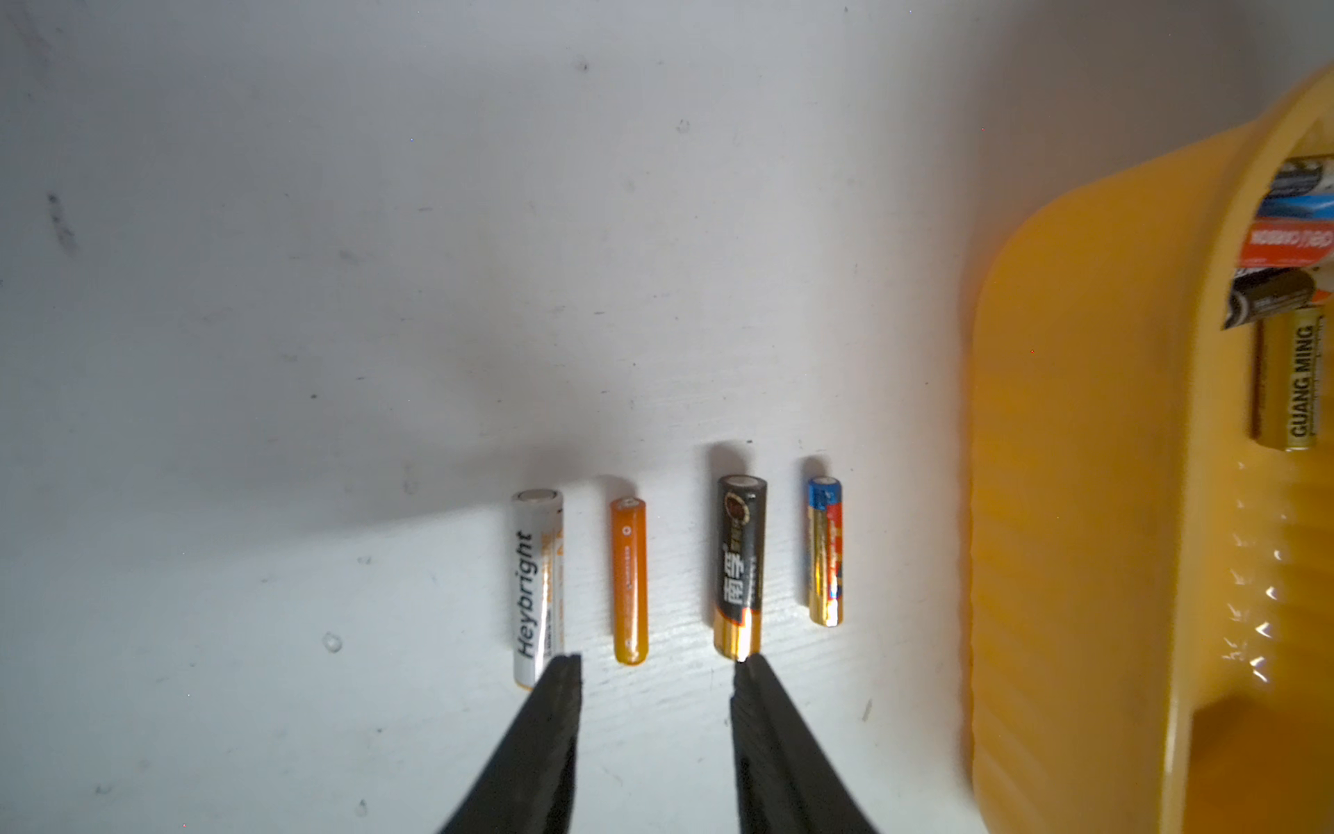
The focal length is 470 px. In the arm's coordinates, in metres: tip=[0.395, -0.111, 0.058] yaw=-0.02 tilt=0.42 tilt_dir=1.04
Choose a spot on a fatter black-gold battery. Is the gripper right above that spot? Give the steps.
Fatter black-gold battery: at (743, 491)
Going straight down, the gripper lands at: (634, 588)
Error right in the picture ≈ 0.029 m
Error up in the picture ≈ 0.026 m
Picture right, in the arm's axes = (cos(yaw), sin(yaw)) = (cos(-0.02), sin(-0.02)) = (1.000, -0.020)
Picture up, in the arm's axes = (-sin(yaw), cos(yaw)) = (0.020, 1.000)
Move = error right × picture right + error up × picture up = 0.029 × (1.000, -0.020) + 0.026 × (0.020, 1.000) = (0.030, 0.025) m
Goal = tip + move = (0.395, -0.111) + (0.030, 0.025) = (0.425, -0.086) m
Length of the move = √(0.030² + 0.025²) = 0.039 m
Lined up (within 0.02 m)? 0.039 ≥ 0.02, so no
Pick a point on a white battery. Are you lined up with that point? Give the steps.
White battery: at (535, 508)
Going straight down, the gripper lands at: (634, 588)
Error right in the picture ≈ -0.025 m
Error up in the picture ≈ 0.024 m
Picture right, in the arm's axes = (cos(yaw), sin(yaw)) = (cos(-0.02), sin(-0.02)) = (1.000, -0.020)
Picture up, in the arm's axes = (-sin(yaw), cos(yaw)) = (0.020, 1.000)
Move = error right × picture right + error up × picture up = -0.025 × (1.000, -0.020) + 0.024 × (0.020, 1.000) = (-0.025, 0.025) m
Goal = tip + move = (0.395, -0.111) + (-0.025, 0.025) = (0.370, -0.086) m
Length of the move = √((-0.025)² + 0.025²) = 0.035 m
Lined up (within 0.02 m)? 0.035 ≥ 0.02, so no
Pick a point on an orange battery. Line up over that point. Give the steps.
Orange battery: at (627, 511)
Going straight down, the gripper lands at: (634, 588)
Error right in the picture ≈ -0.001 m
Error up in the picture ≈ 0.021 m
Picture right, in the arm's axes = (cos(yaw), sin(yaw)) = (cos(-0.02), sin(-0.02)) = (1.000, -0.020)
Picture up, in the arm's axes = (-sin(yaw), cos(yaw)) = (0.020, 1.000)
Move = error right × picture right + error up × picture up = -0.001 × (1.000, -0.020) + 0.021 × (0.020, 1.000) = (-0.001, 0.021) m
Goal = tip + move = (0.395, -0.111) + (-0.001, 0.021) = (0.394, -0.090) m
Length of the move = √((-0.001)² + 0.021²) = 0.021 m
Lined up before the move (within 0.02 m)? 0.021 ≥ 0.02, so no
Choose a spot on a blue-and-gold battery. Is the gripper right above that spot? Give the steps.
Blue-and-gold battery: at (822, 488)
Going straight down, the gripper lands at: (634, 588)
Error right in the picture ≈ 0.057 m
Error up in the picture ≈ 0.023 m
Picture right, in the arm's axes = (cos(yaw), sin(yaw)) = (cos(-0.02), sin(-0.02)) = (1.000, -0.020)
Picture up, in the arm's axes = (-sin(yaw), cos(yaw)) = (0.020, 1.000)
Move = error right × picture right + error up × picture up = 0.057 × (1.000, -0.020) + 0.023 × (0.020, 1.000) = (0.057, 0.022) m
Goal = tip + move = (0.395, -0.111) + (0.057, 0.022) = (0.452, -0.089) m
Length of the move = √(0.057² + 0.022²) = 0.061 m
Lined up (within 0.02 m)? 0.061 ≥ 0.02, so no
